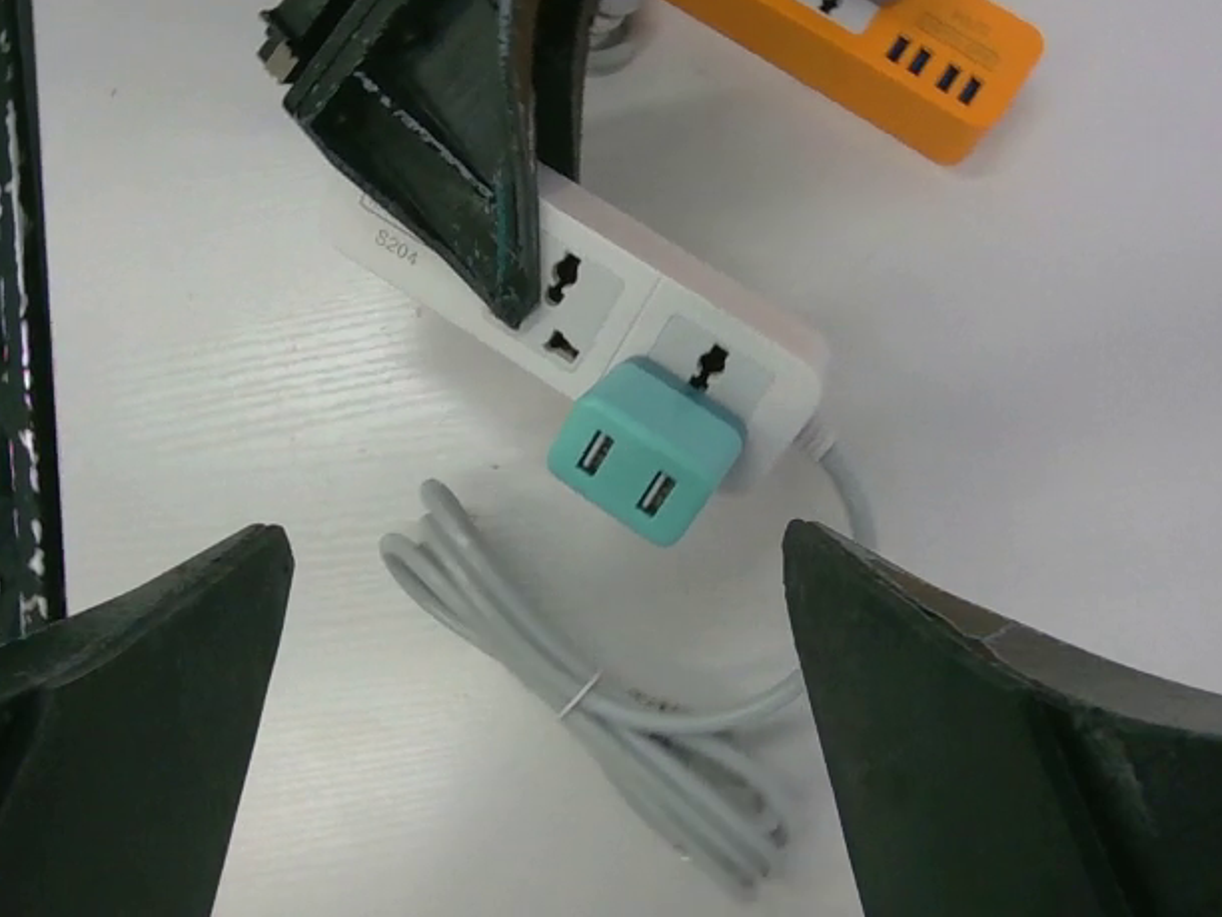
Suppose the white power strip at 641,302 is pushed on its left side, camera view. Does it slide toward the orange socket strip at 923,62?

yes

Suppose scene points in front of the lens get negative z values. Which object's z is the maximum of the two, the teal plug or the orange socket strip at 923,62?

the teal plug

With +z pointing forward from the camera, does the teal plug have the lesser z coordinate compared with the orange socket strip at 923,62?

yes

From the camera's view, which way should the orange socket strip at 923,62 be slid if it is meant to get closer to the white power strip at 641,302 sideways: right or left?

left

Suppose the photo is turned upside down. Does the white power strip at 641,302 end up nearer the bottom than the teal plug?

yes

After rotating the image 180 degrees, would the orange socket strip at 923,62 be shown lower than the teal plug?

yes

